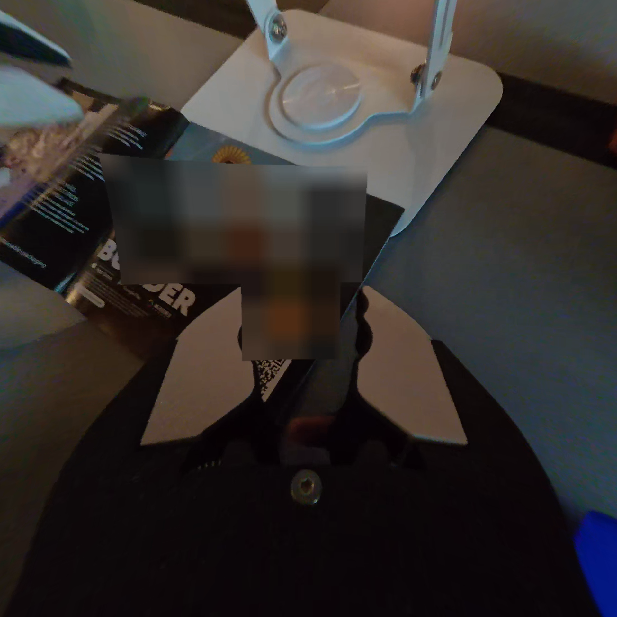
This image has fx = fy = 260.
<question>depth of pixel (x=210, y=402)
Reply in plain English.</question>
<answer>Approximately 6.9 centimeters.</answer>
<question>Tell me how far into the scene pixel (x=94, y=398) sits, measured from the camera. Reply in plain English.</question>
<answer>It's about 17.2 centimeters away.</answer>
<question>For this image, is pixel (x=226, y=43) less than 48 centimeters away from the camera? (yes/no)</question>
<answer>Yes.</answer>
<question>Under 29 centimeters from the camera, pixel (x=111, y=385)? (yes/no)</question>
<answer>Yes.</answer>
<question>Camera distance of pixel (x=507, y=395)? Reply in plain English.</question>
<answer>Around 13.5 centimeters.</answer>
<question>What is the depth value of pixel (x=578, y=209)? Reply in plain English.</question>
<answer>Somewhere near 15.5 centimeters.</answer>
<question>What is the Euclidean distance between pixel (x=507, y=395) and pixel (x=578, y=209)? Reply in plain English.</question>
<answer>Straight line: 12.1 centimeters.</answer>
